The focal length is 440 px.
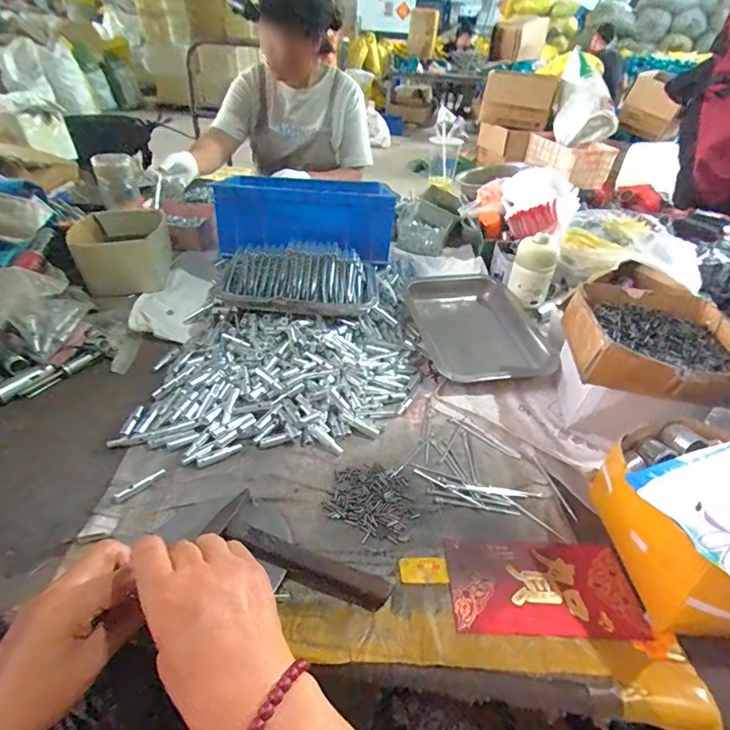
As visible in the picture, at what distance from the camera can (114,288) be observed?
74.6 cm

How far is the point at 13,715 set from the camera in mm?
276

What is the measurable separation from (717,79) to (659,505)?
4.731ft

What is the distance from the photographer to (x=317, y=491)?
473 millimetres

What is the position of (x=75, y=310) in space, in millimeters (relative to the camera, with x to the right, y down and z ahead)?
(-406, -77, 615)

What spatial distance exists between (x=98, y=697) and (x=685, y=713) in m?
0.494

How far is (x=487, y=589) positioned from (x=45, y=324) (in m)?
0.615

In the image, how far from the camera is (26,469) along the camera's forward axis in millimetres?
476

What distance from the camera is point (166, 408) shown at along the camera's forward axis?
1.779ft

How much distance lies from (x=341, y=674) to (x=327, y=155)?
53.71 inches

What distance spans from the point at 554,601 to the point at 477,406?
25.9 centimetres

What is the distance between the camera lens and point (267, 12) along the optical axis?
1176 mm

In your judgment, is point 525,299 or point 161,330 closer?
point 161,330

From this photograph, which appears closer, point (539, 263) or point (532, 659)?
point (532, 659)

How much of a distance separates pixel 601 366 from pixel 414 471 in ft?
0.770

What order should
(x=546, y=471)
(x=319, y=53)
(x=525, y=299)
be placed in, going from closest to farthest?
(x=546, y=471) < (x=525, y=299) < (x=319, y=53)

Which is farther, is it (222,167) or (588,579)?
(222,167)

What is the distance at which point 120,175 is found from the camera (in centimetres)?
78.2

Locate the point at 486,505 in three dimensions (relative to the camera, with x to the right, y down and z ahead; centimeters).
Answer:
(13.0, 15.0, 46.9)

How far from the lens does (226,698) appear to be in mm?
253

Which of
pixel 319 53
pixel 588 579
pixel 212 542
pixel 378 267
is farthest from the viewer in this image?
pixel 319 53

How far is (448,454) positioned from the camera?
52.5cm

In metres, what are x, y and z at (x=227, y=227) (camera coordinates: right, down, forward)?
(-0.246, -0.248, 0.785)
